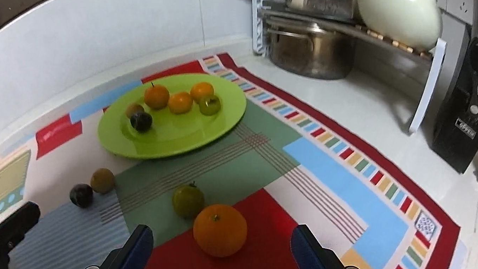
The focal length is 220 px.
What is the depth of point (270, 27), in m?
0.37
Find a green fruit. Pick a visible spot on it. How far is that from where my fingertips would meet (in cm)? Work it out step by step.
Where the fingertips would meet: at (223, 226), depth ~ 12.9 cm
Green fruit: at (188, 201), depth ~ 18.2 cm
Ahead = object depth - fingertip depth = 18.2 - 12.9 = 5.3 cm
Right of the fingertips ~ -3.0 cm
Down from the fingertips ~ -0.7 cm
Straight-line distance = sqrt(ahead**2 + right**2 + down**2) = sqrt(5.3**2 + (-3.0)**2 + (-0.7)**2) = 6.1 cm
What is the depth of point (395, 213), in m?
0.17
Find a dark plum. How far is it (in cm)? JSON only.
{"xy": [81, 195], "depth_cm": 19.3}
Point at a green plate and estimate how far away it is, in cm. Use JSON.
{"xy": [233, 122], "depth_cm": 25.7}
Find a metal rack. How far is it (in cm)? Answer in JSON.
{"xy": [377, 41], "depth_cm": 22.1}
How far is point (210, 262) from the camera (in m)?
0.16
